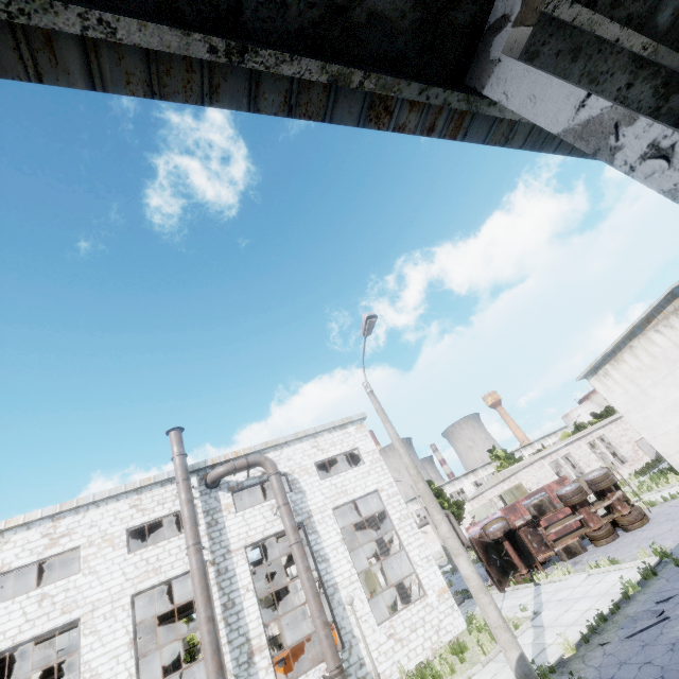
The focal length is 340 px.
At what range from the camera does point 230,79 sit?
3.34m

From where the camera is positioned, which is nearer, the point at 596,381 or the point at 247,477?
the point at 247,477

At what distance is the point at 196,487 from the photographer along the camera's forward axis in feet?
54.6

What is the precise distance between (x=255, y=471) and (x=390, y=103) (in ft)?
57.6

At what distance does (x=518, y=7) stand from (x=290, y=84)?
2.55 metres

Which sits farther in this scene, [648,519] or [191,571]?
[648,519]

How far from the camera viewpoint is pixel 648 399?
22.5m

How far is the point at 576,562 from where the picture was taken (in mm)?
16312

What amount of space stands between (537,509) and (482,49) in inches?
828

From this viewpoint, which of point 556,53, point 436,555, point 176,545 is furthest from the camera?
point 436,555

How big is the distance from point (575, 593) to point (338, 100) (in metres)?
17.6

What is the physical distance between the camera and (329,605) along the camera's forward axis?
1502 cm

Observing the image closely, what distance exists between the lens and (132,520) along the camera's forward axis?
15.1 meters

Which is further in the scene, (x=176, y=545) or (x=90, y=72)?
(x=176, y=545)

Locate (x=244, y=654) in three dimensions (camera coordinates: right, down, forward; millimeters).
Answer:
(-3704, 12270, 13242)

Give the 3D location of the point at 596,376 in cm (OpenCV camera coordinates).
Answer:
(1893, 269, 2498)

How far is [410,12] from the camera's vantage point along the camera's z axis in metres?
3.58

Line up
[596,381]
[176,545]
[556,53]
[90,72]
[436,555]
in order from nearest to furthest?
1. [90,72]
2. [556,53]
3. [176,545]
4. [596,381]
5. [436,555]

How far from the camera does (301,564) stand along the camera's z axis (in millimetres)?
14562

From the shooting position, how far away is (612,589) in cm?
1146

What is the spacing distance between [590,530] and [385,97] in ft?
72.7

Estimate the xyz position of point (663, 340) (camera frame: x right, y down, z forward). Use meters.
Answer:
(20.33, 0.03, 21.30)

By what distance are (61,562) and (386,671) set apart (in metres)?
18.6
